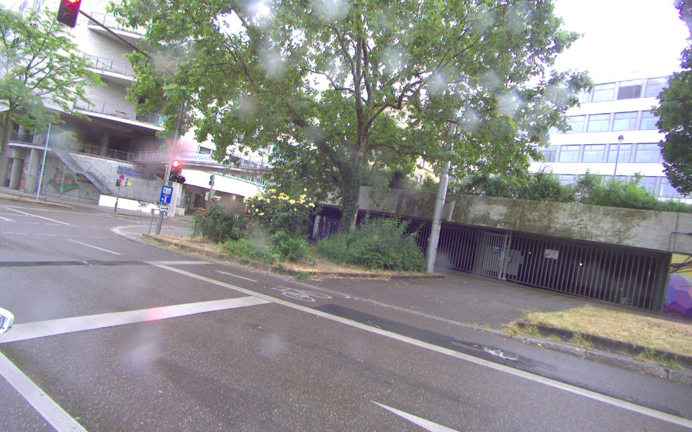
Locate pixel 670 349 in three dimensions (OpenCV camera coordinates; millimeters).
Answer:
(5528, 2036, 6091)

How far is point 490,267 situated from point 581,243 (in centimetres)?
436

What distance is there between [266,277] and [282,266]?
2.68ft

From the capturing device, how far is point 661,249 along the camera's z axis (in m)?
14.0

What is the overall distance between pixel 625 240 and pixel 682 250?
5.76ft

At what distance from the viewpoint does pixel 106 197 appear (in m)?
35.1

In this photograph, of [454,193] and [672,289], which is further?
[454,193]

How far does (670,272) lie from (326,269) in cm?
1344

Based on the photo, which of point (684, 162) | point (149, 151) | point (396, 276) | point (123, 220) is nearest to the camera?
point (684, 162)

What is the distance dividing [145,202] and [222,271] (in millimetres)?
32583

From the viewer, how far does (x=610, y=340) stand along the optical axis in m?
6.02

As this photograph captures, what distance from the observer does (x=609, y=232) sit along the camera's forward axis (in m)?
15.1

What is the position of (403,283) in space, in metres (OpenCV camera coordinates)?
(1.83, 1.83, 11.60)

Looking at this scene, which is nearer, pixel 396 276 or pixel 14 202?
pixel 396 276

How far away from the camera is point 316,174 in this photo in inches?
720

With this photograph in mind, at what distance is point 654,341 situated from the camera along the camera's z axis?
21.0 ft

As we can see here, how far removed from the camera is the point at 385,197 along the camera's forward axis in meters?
18.9

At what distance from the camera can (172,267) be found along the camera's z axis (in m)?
8.69

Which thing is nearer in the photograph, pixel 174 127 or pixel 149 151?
pixel 174 127

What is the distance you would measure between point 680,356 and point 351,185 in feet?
40.1

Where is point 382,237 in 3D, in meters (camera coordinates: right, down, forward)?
(1.45, 0.47, 14.70)

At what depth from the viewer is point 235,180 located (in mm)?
43143

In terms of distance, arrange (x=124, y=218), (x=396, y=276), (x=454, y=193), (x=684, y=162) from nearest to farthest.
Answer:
(x=684, y=162) → (x=396, y=276) → (x=454, y=193) → (x=124, y=218)
